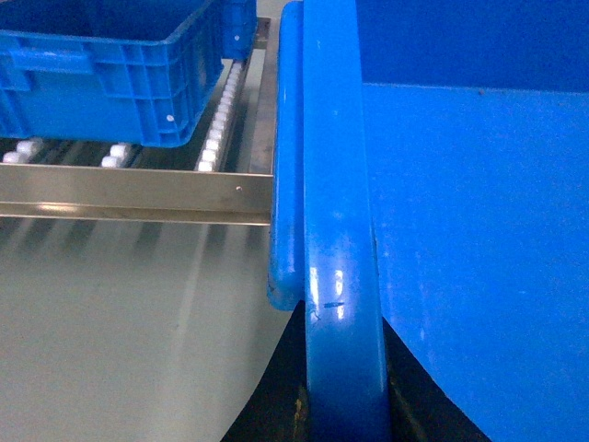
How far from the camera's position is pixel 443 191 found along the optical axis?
10.47 inches

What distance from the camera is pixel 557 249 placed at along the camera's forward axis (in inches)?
10.12

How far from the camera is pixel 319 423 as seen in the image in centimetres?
6.7

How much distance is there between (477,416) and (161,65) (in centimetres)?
53.7

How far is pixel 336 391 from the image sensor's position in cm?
6.8

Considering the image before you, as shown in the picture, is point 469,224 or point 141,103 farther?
point 141,103

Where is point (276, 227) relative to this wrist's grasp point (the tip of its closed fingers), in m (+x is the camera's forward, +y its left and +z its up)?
(-0.008, 0.015, 0.023)

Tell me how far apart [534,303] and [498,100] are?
163 mm

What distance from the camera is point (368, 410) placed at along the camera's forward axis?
0.069 meters

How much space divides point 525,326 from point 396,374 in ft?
0.673

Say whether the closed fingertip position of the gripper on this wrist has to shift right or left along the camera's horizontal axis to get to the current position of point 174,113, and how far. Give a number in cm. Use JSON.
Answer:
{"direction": "left", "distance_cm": 20.8}

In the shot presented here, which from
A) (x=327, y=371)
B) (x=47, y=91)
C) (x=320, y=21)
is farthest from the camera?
(x=47, y=91)

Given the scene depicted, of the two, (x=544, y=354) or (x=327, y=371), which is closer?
(x=327, y=371)

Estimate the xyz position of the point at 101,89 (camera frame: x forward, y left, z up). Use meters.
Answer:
(0.529, 0.287, 0.197)

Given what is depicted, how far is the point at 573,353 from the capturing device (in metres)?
0.230

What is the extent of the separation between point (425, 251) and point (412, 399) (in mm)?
195

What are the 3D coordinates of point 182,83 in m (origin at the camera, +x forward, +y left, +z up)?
(0.569, 0.185, 0.222)

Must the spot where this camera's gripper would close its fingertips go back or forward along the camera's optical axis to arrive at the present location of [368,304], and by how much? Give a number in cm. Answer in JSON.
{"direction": "back", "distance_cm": 2.6}

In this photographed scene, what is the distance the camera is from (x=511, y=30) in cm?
30.5

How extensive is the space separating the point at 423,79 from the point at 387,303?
18.5cm

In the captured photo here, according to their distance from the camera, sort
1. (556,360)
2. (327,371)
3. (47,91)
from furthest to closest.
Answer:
(47,91)
(556,360)
(327,371)

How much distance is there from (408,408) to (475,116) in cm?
28.2

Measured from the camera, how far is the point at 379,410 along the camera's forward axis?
0.067 m

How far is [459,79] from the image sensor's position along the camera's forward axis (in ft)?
0.980

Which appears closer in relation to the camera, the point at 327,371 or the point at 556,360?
the point at 327,371

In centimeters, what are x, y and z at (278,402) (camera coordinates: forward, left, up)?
(6.5, 0.4, -3.1)

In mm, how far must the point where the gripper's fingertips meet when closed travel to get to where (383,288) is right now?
150
